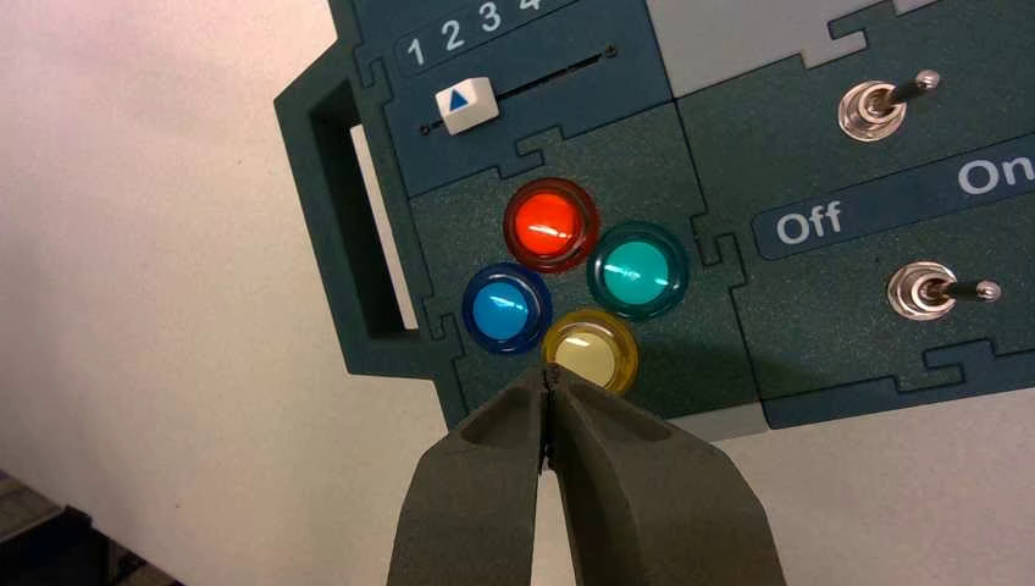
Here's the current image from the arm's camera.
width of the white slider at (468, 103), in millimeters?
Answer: 19 mm wide.
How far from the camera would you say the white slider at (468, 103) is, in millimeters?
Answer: Maybe 168 mm.
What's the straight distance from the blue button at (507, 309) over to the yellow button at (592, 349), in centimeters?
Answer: Around 3.2 cm, point to point.
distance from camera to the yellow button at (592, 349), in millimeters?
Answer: Estimated at 170 mm.
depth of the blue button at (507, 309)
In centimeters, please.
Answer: 17.7 cm, roughly.
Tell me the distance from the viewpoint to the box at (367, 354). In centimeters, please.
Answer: About 20.2 cm.
